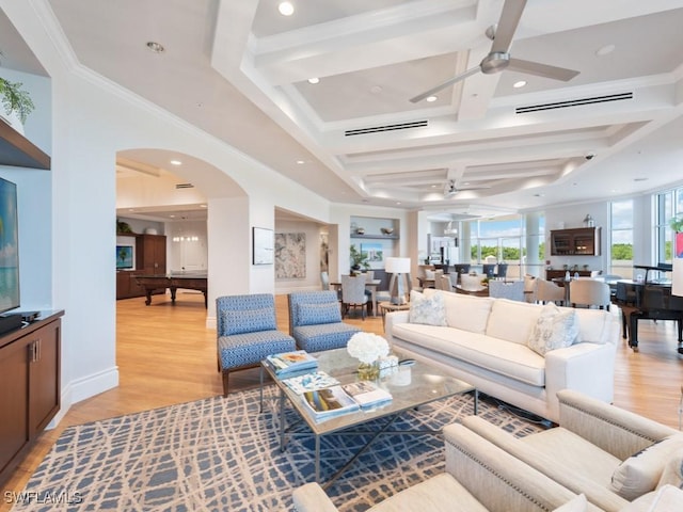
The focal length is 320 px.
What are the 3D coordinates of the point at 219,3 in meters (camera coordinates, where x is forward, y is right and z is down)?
(2.08, -0.80, -1.65)

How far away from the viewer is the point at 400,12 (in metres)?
2.35

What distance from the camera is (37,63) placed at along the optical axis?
93.5 inches

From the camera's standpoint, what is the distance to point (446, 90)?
3568 mm

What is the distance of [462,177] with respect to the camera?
7.07 metres

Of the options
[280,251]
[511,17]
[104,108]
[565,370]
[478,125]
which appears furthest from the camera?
[280,251]

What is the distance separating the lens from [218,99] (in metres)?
3.46

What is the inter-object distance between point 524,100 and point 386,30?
88.1 inches

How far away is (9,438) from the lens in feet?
6.01

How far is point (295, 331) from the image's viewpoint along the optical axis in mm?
3746

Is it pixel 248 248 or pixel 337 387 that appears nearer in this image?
pixel 337 387

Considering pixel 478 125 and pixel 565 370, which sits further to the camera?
pixel 478 125

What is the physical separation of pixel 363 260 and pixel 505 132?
7.49m

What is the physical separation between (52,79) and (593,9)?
13.2 ft

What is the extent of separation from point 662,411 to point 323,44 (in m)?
4.20

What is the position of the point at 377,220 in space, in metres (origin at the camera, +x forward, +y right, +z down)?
(11.83, 1.33, -1.33)

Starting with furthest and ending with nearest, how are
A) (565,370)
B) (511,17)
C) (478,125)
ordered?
(478,125)
(565,370)
(511,17)

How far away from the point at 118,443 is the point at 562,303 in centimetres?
889

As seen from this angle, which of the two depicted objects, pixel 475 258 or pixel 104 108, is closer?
pixel 104 108

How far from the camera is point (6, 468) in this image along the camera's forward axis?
70.4 inches

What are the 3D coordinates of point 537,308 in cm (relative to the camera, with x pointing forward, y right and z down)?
(311, 191, 52)

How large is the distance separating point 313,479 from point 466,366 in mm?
1792

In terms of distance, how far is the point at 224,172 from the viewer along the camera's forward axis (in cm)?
494
